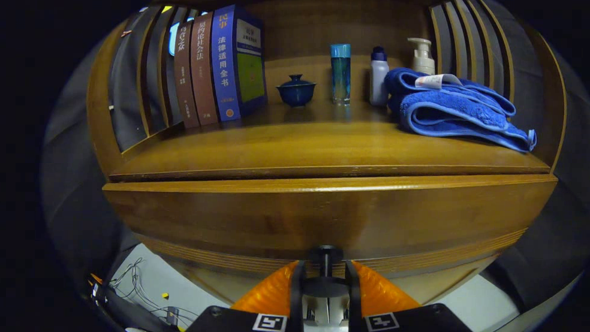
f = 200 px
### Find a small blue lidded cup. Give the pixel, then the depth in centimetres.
(296, 90), 33.7 centimeters

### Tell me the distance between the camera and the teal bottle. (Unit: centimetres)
about 32.2 centimeters

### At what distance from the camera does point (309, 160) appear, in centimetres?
about 13.7 centimeters

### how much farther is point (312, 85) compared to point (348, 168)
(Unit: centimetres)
about 22.1 centimeters

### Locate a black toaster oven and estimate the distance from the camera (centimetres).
not in this picture

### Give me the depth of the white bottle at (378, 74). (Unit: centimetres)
about 29.8 centimeters

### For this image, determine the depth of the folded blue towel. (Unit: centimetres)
about 13.6 centimeters

